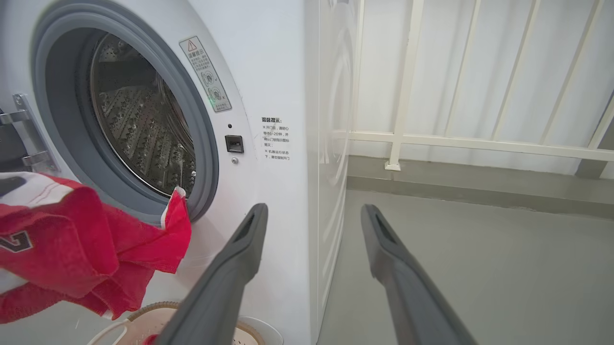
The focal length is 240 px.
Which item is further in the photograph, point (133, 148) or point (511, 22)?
point (511, 22)

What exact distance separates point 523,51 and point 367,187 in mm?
795

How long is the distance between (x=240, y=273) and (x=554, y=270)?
1.016 m

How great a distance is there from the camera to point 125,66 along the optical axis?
528mm

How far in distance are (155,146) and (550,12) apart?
4.934 feet

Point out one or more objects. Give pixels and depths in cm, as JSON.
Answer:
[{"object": "white railing", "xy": [455, 141], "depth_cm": 107.0}]

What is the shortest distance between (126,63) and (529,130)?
1515mm

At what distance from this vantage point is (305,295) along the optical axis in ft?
1.218

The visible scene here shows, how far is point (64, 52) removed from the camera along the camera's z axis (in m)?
0.334

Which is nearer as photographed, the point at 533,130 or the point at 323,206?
the point at 323,206

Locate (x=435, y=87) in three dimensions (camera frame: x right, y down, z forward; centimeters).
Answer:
(60.8, -48.1, 107.8)

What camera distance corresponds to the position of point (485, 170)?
1.152 meters

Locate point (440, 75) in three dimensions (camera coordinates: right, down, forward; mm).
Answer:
(617, -527, 1052)

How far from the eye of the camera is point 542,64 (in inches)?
36.12

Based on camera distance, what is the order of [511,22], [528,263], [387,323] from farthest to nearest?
1. [511,22]
2. [528,263]
3. [387,323]

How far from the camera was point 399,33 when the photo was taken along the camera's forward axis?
1006 millimetres

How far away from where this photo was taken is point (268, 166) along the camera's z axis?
274mm

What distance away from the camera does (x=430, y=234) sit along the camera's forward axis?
86.0cm
